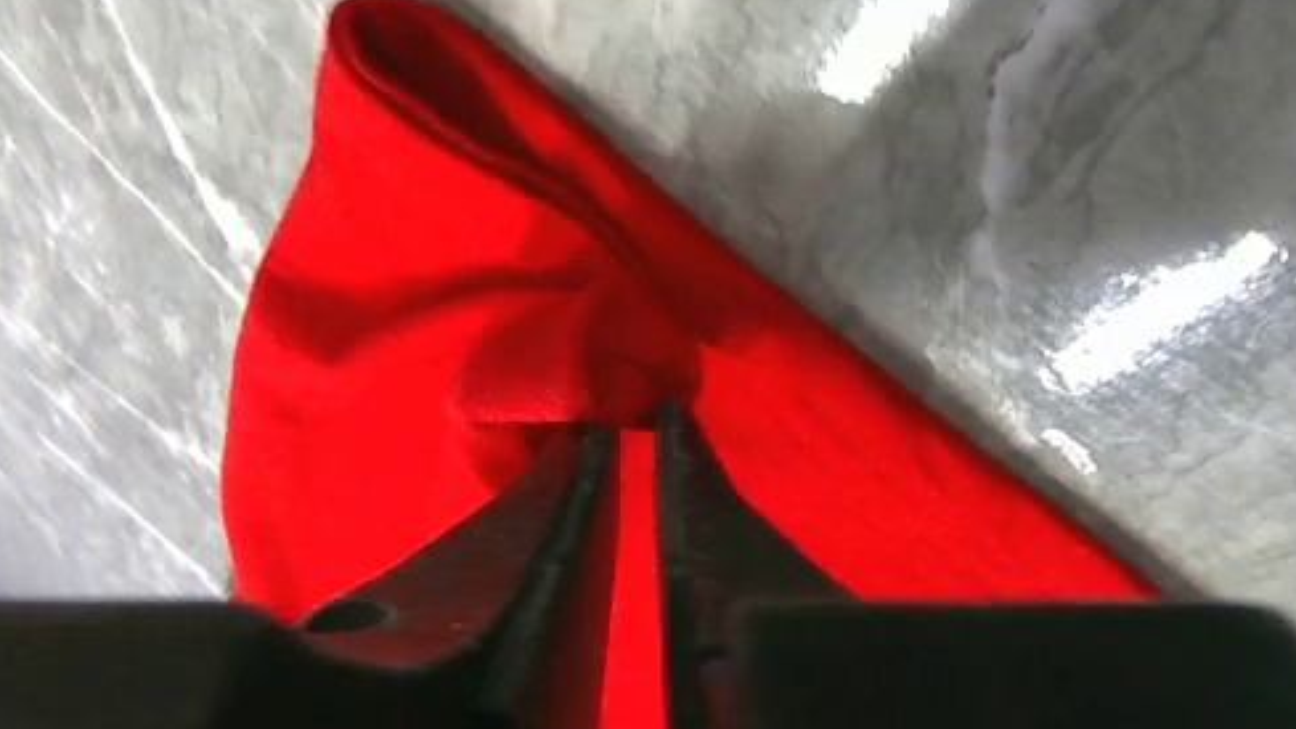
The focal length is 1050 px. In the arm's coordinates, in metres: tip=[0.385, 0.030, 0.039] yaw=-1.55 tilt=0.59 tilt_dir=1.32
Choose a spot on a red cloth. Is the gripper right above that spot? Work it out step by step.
Red cloth: at (478, 279)
Spot straight below the gripper: (683, 375)
Error right in the picture ≈ -0.043 m
Error up in the picture ≈ -0.003 m
Picture right, in the arm's axes = (cos(yaw), sin(yaw)) = (cos(-1.55), sin(-1.55)) = (0.021, -1.000)
Picture up, in the arm's axes = (-sin(yaw), cos(yaw)) = (1.000, 0.021)
Move = error right · picture right + error up · picture up = -0.043 · (0.021, -1.000) + (-0.003) · (1.000, 0.021) = (-0.004, 0.043) m
New position = tip + move = (0.385, 0.030) + (-0.004, 0.043) = (0.381, 0.073) m
Distance to move = √((-0.004)² + 0.043²) = 0.043 m
Lined up (within 0.02 m)? 0.043 ≥ 0.02, so no
